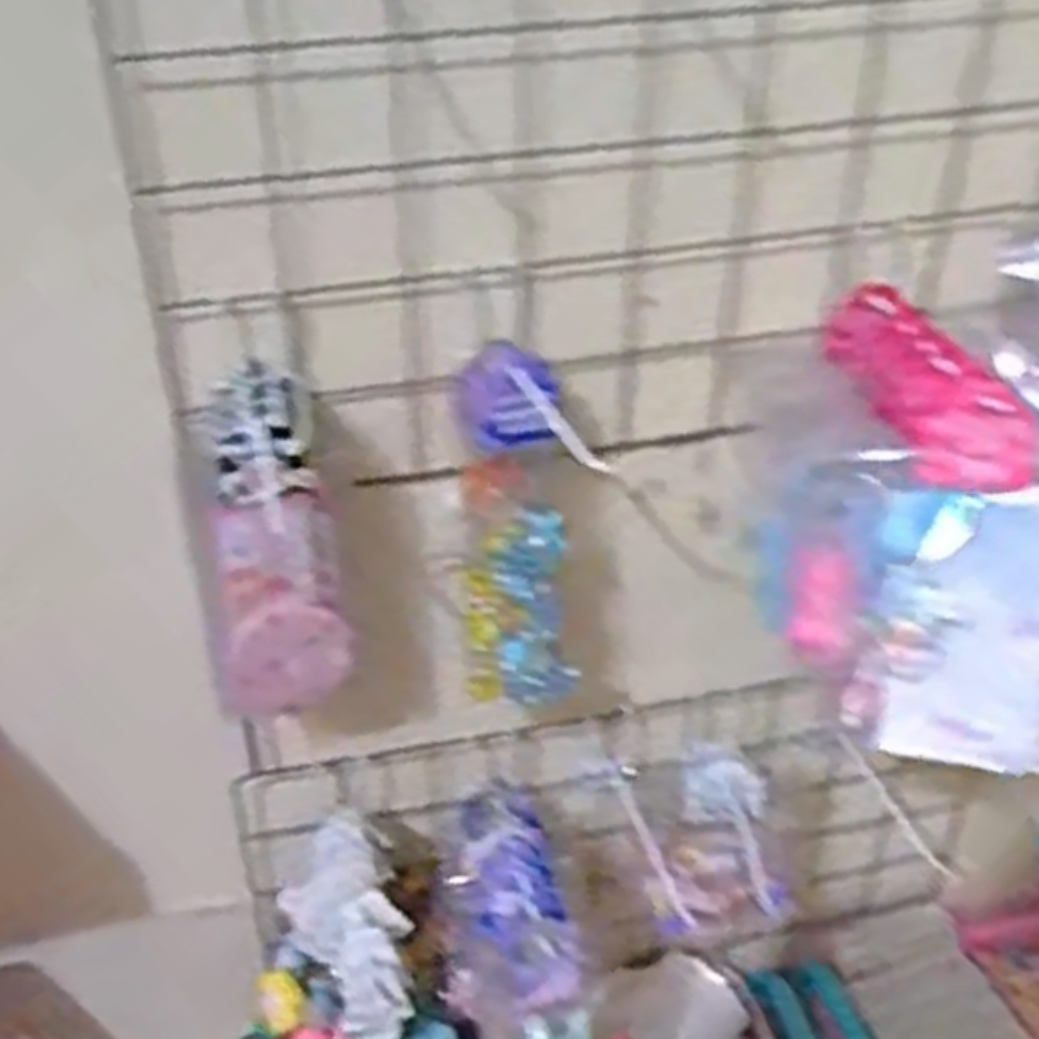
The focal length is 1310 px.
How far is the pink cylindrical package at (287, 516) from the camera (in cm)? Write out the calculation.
Opposite edges: (246, 361), (303, 712)
Real size ~ 17.6 cm
Size in pixels = sqrt((303 - 246)**2 + (712 - 361)**2) = 356 px
Depth = focal length * real size / size in pixels = 1310 * 17.6 / 356 = 64.8 cm
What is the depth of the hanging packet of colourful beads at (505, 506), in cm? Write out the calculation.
Opposite edges: (512, 343), (519, 706)
Real size ~ 18.6 cm
Size in pixels = sqrt((519 - 512)**2 + (706 - 343)**2) = 363 px
Depth = focal length * real size / size in pixels = 1310 * 18.6 / 363 = 67.1 cm
